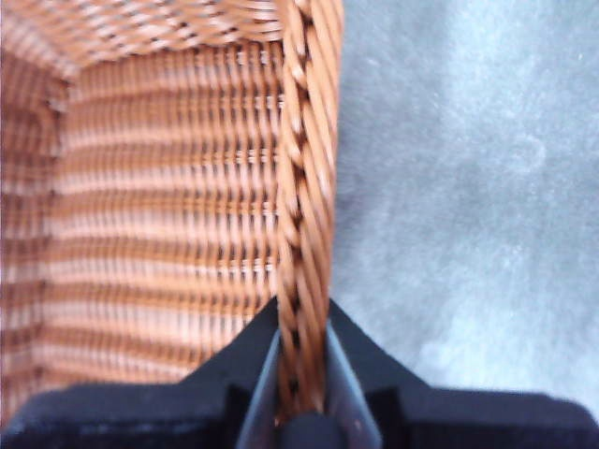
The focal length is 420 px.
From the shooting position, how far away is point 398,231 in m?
0.174

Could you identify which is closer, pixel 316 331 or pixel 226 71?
pixel 316 331

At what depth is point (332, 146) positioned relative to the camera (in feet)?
0.335

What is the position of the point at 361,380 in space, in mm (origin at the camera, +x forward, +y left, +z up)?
(83, -11, -31)

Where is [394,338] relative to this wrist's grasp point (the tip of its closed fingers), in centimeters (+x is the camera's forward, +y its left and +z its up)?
(4.0, -3.6, -2.2)

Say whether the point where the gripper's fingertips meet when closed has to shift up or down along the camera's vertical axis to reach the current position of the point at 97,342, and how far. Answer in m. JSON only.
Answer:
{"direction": "down", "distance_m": 0.028}

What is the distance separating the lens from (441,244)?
6.67 inches

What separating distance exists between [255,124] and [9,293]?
137 mm

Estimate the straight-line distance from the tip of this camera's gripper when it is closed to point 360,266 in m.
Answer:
0.051

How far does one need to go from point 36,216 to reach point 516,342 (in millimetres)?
214

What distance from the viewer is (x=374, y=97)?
0.584 ft

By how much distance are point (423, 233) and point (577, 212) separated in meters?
0.055

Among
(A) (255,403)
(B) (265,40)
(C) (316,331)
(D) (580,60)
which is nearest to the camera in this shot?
(A) (255,403)

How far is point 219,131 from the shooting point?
180 mm

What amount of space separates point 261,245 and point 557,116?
0.125 metres

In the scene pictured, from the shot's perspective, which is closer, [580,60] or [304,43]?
[304,43]

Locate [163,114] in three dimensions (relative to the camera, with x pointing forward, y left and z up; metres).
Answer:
(0.187, 0.063, 0.048)

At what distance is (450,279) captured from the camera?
0.168 m

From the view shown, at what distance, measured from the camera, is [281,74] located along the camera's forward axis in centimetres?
17.5

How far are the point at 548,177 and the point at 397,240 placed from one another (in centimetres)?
6.1

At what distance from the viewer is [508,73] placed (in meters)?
0.163

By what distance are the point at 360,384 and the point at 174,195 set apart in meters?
0.130

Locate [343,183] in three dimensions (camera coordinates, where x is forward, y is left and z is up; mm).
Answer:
(182, -16, 17)

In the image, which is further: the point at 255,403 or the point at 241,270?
the point at 241,270

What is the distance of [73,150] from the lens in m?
0.200

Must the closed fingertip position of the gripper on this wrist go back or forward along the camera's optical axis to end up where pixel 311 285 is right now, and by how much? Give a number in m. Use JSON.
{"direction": "back", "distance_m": 0.031}

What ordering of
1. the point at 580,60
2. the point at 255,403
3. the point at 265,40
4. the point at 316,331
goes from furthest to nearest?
the point at 265,40, the point at 580,60, the point at 316,331, the point at 255,403
